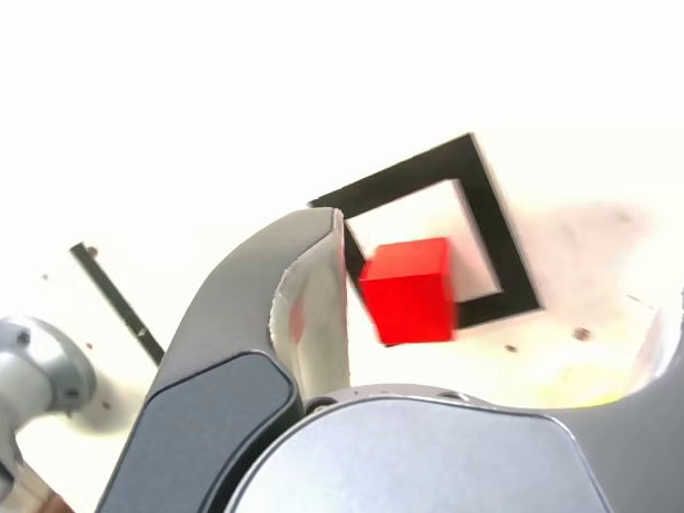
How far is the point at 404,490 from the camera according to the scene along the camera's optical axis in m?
0.051

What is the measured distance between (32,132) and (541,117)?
30.2cm

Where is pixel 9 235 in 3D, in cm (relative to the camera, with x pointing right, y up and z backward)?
(-25.3, 1.6, -32.5)

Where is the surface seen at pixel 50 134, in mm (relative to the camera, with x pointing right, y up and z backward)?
(-186, 78, -273)

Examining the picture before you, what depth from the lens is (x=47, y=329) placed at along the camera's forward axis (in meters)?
0.355

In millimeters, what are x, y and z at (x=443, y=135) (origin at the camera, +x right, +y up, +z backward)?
(49, 59, -211)

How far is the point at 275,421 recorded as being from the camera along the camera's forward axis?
6.3 centimetres

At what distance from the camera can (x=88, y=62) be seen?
0.798 ft

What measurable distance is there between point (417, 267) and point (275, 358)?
147 mm

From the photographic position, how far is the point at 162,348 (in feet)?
1.106

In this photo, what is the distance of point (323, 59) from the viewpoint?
21.0 cm

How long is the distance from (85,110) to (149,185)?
5.7cm

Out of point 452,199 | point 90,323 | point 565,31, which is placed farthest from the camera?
point 90,323

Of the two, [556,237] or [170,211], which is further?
[170,211]

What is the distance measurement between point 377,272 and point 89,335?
27.0cm

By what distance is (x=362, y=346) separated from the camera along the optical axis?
0.284 meters

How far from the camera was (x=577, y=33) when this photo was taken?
7.07 inches

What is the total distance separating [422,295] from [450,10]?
12.8 centimetres

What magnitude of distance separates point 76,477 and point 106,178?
15.01 inches

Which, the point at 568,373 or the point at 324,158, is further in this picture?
the point at 568,373

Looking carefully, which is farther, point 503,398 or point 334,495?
point 503,398

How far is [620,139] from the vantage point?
193 mm

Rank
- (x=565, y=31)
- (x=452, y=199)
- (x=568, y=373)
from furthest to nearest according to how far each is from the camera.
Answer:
(x=568, y=373) → (x=452, y=199) → (x=565, y=31)
